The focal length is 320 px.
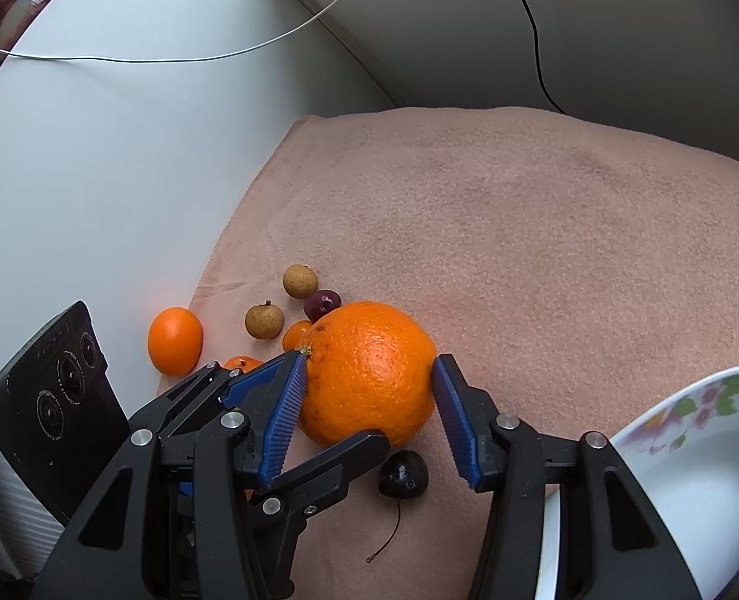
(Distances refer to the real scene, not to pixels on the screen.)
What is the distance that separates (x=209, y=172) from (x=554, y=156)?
33.2cm

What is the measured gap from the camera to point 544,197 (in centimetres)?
14.2

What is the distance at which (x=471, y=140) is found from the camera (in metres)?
0.18

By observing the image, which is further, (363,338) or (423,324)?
(423,324)

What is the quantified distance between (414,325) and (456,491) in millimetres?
84

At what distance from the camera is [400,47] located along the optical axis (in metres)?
0.30

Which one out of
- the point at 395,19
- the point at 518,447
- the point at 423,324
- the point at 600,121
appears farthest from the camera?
the point at 395,19

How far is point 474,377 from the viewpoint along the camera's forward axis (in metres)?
0.14

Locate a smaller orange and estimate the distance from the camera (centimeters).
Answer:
(176, 347), 28.0 centimeters

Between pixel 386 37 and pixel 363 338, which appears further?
pixel 386 37

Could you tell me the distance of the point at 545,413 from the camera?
0.12m

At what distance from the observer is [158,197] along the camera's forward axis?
26.9 cm

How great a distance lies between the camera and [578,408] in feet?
0.35

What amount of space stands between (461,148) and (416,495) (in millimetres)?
201

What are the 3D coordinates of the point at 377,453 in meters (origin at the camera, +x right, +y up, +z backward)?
(0.003, -0.057, -0.108)

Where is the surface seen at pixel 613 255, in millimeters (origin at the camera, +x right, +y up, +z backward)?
(114, 18, -114)

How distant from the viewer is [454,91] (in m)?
0.33

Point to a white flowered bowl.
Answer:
(712, 474)

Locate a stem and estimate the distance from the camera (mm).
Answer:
[395,529], 128 mm

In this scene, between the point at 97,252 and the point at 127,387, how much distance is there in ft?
0.58
